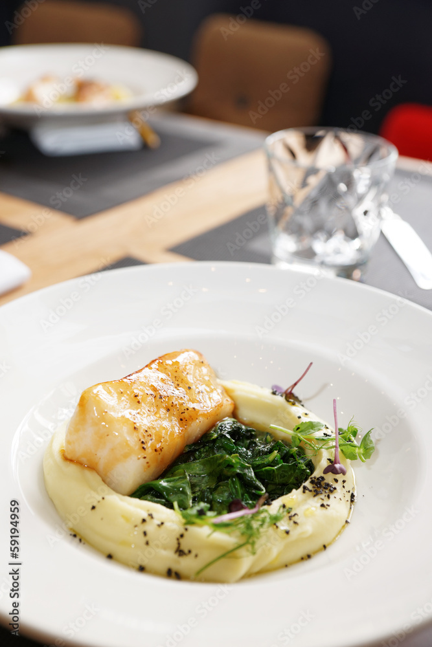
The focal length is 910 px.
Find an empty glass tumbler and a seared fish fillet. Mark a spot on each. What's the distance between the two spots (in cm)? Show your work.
Empty glass tumbler: pixel (327, 197), depth ≈ 58.8 cm
Seared fish fillet: pixel (145, 418), depth ≈ 42.6 cm
Difference in the image plane ≈ 16.5 cm
Depth difference = 58.8 − 42.6 = 16.2 cm
Straight-line distance = √(difference in the image plane² + depth difference²) = √(16.5² + 16.2²) = 23.1 cm
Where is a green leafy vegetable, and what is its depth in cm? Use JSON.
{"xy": [229, 471], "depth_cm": 42.6}
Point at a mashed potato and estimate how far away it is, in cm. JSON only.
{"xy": [199, 544], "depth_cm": 38.3}
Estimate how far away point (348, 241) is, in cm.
59.9
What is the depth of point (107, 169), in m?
0.753
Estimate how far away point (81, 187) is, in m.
0.713
